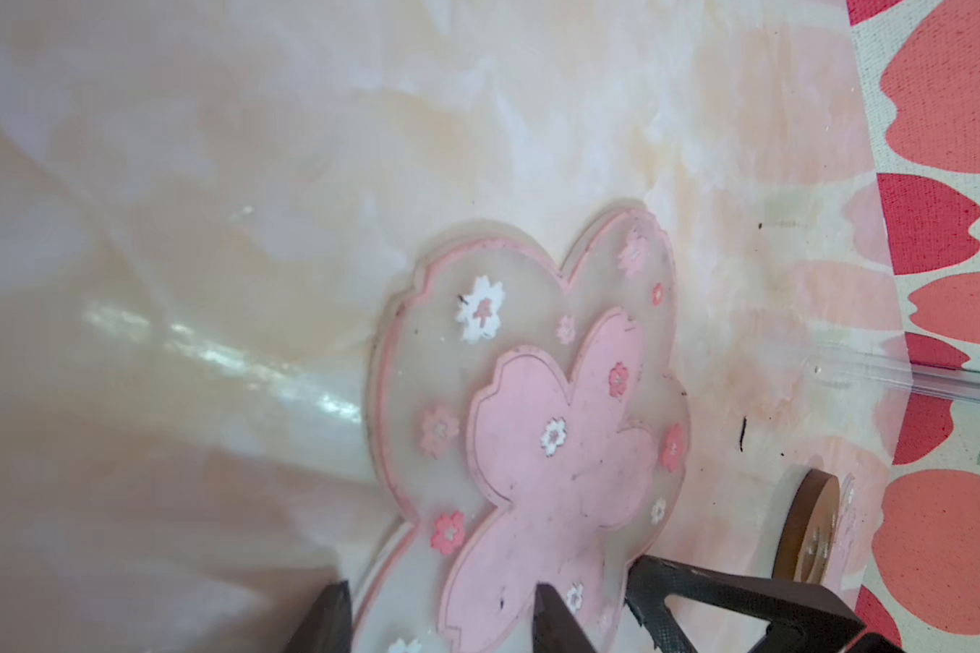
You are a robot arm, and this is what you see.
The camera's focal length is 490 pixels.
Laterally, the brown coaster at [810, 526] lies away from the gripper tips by 24.2 cm to the right.
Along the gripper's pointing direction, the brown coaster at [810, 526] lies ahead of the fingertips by 16.8 cm.
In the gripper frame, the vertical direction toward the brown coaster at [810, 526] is down.
